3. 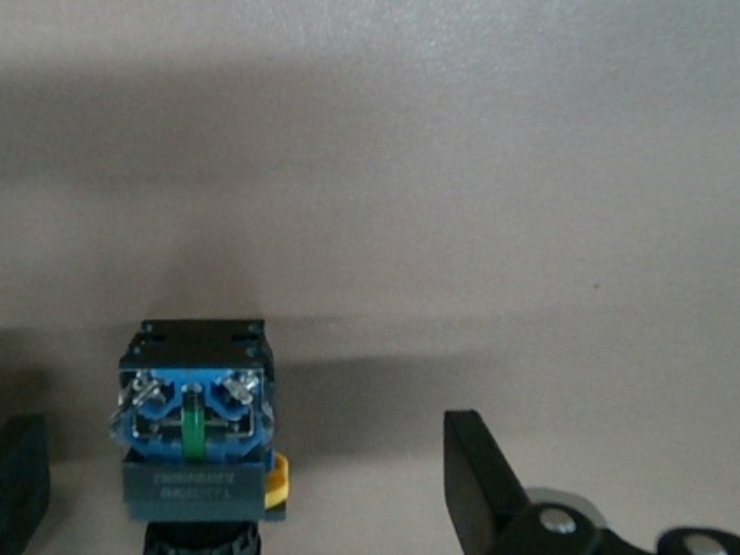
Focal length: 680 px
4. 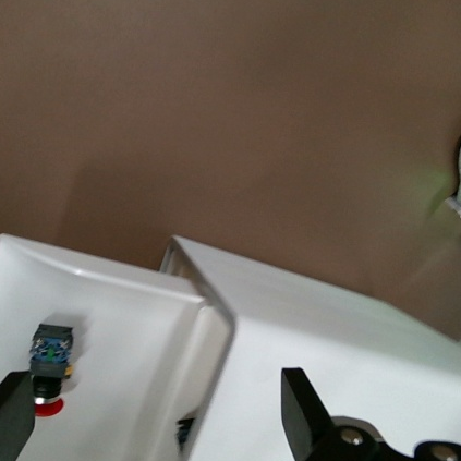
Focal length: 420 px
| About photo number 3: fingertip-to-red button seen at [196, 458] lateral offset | 10 millimetres to the left |
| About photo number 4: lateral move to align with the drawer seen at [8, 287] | 146 millimetres to the left |
